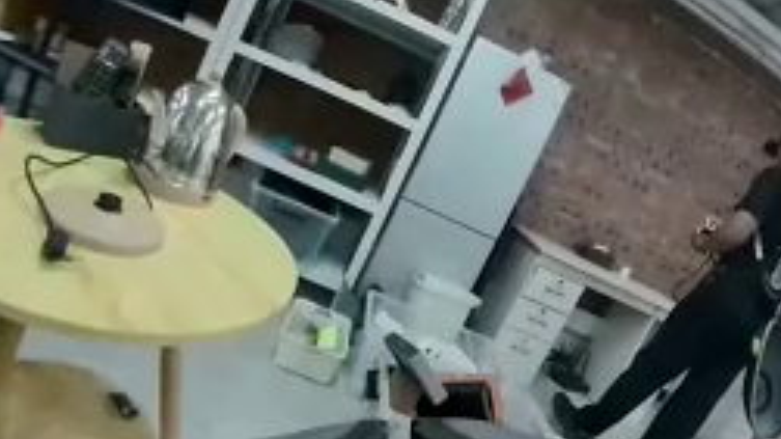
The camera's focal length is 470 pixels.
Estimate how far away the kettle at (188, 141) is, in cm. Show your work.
True size ≈ 14.5 cm
Edge pixels: (147, 141), (238, 141)
Size in pixels = 238 - 147 = 91 px
Depth = focal length × true size / size in pixels = 470 × 14.5 / 91 = 74.9 cm
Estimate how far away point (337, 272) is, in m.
2.329
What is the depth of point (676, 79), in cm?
282.7
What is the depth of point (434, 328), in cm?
206.1
